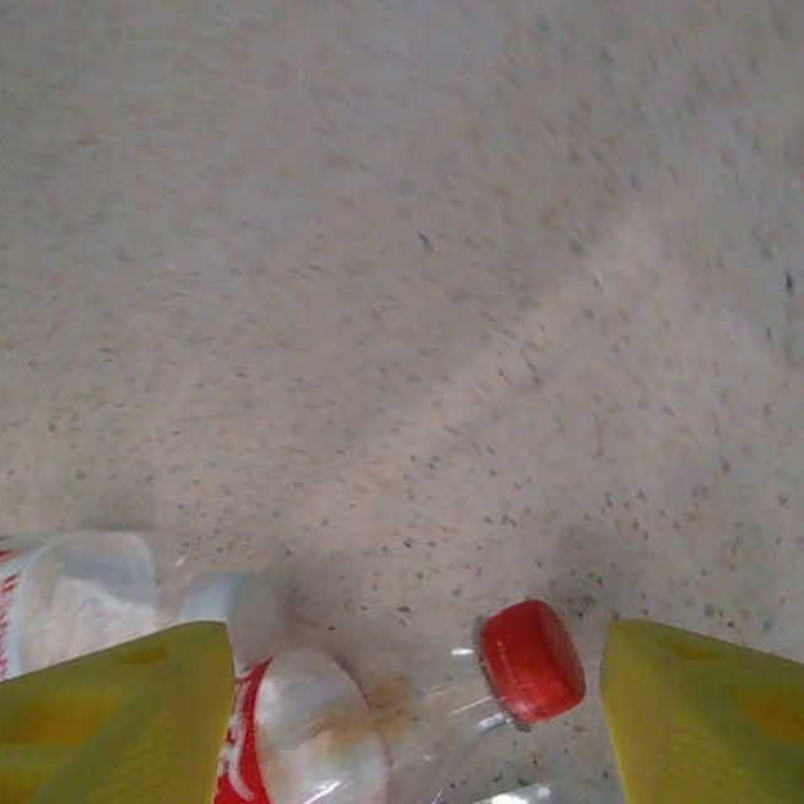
1. Suppose the camera faces due south. Is the red-capped bottle at pixel (327, 729) on the west or east side of the round red cap at pixel (531, 660)?
east
2. With the camera turned upside down around its lens axis, which side of the red-capped bottle at pixel (327, 729) would the round red cap at pixel (531, 660) be on, left or right?
left
